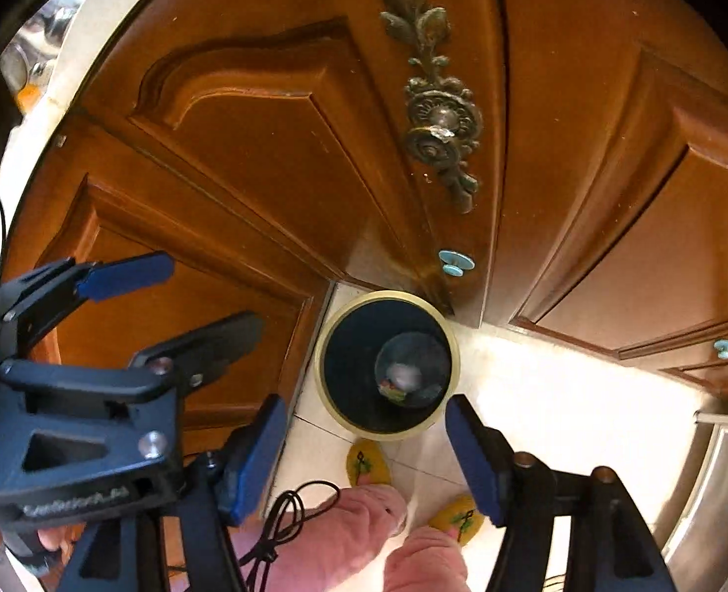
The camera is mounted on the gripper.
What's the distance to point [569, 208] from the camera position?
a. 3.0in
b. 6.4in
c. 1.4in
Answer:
b
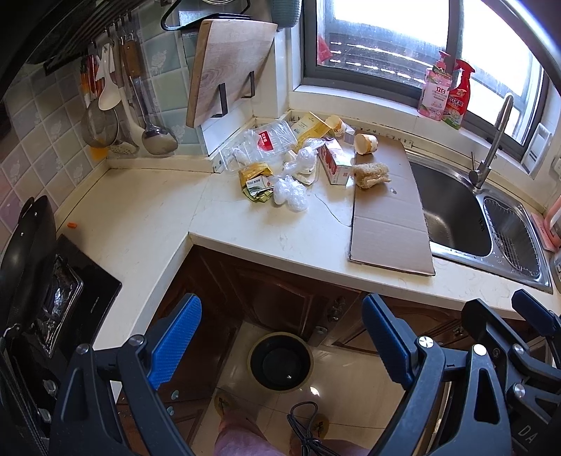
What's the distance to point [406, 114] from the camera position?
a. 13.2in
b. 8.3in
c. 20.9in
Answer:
c
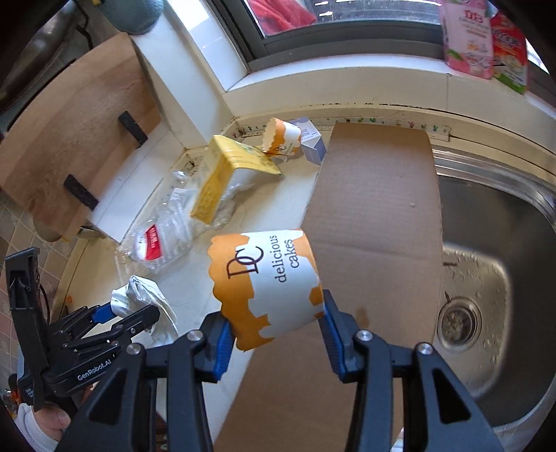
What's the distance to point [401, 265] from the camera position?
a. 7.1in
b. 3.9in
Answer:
a
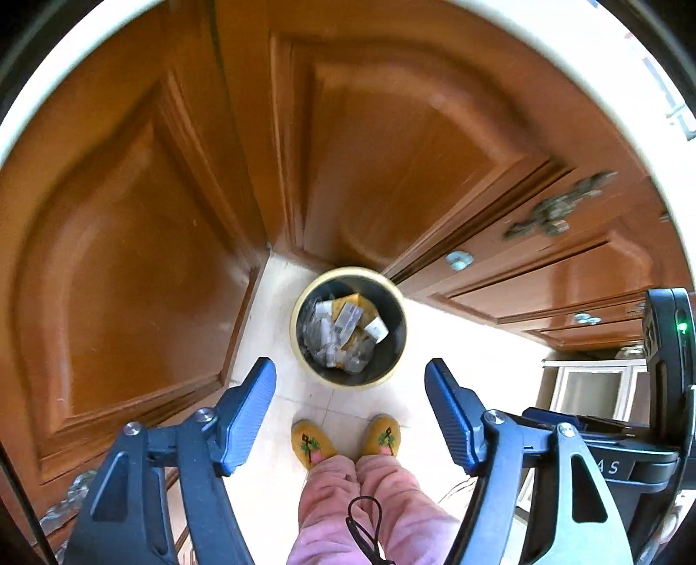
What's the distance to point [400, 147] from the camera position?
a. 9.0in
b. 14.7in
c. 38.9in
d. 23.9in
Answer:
a
